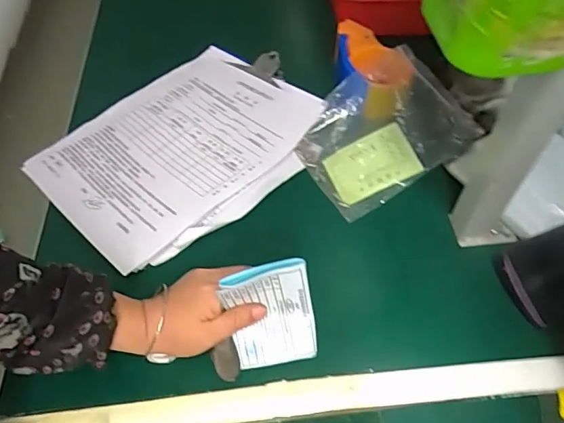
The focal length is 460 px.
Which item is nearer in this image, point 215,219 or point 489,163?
point 489,163

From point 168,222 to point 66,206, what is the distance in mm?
116

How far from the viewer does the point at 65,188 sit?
0.508 metres

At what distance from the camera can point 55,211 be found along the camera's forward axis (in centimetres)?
48.9

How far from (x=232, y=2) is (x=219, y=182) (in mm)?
516

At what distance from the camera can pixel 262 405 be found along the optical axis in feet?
1.240

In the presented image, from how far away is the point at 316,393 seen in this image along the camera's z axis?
0.380 meters

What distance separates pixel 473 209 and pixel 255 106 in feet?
0.975

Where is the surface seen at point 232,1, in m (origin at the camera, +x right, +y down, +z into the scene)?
(-0.094, -0.403, 0.873)

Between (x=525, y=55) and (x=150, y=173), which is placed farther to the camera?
(x=150, y=173)

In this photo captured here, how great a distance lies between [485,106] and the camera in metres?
0.606

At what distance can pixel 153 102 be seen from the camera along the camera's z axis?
608 mm

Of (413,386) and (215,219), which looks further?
(215,219)

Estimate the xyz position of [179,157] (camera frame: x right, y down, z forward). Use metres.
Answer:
(-0.123, -0.064, 0.545)

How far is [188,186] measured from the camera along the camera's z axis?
1.668 feet

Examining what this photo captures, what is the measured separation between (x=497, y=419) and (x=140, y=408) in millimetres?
291

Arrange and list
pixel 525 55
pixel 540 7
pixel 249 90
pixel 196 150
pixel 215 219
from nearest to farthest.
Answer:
pixel 540 7 < pixel 525 55 < pixel 215 219 < pixel 196 150 < pixel 249 90

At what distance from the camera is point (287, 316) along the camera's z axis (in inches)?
15.48

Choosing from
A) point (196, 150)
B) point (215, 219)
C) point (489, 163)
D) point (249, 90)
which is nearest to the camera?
point (489, 163)

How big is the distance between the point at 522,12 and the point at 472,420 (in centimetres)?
30.3

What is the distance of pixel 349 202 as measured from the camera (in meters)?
0.509

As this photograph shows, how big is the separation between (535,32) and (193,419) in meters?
0.358

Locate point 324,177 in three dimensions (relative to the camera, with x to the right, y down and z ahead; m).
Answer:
(0.049, -0.040, 0.529)
